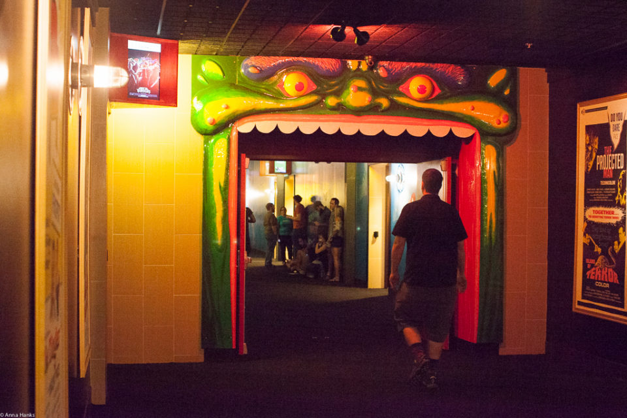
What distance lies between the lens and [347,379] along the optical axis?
5395mm

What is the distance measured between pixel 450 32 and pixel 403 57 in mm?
901

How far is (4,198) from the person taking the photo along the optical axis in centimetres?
165

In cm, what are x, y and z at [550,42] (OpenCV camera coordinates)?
(205, -144, 560)

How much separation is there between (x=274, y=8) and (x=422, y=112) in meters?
2.14

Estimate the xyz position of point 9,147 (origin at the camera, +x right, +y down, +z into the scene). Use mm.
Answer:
(-792, -159, 1687)

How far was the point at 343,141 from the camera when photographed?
6812 mm

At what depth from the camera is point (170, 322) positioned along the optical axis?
19.7 feet

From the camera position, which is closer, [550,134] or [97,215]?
[97,215]

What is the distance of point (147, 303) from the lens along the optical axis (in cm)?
595

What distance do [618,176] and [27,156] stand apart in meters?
5.23

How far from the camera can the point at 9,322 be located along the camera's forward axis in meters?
1.70

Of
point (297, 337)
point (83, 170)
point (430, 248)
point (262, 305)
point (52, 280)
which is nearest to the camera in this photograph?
point (52, 280)

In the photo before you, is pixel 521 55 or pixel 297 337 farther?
pixel 297 337

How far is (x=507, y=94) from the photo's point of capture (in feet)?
21.2

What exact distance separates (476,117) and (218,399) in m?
3.65

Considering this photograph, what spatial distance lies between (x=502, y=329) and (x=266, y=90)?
10.9ft

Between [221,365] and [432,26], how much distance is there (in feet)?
11.4

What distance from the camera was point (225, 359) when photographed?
6121mm

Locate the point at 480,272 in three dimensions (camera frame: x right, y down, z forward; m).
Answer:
(1.66, 0.63, 6.44)

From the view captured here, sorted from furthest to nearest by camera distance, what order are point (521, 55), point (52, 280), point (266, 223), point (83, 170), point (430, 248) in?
point (266, 223) → point (521, 55) → point (430, 248) → point (83, 170) → point (52, 280)

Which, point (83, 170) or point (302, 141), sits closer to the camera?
point (83, 170)

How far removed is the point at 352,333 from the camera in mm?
7449
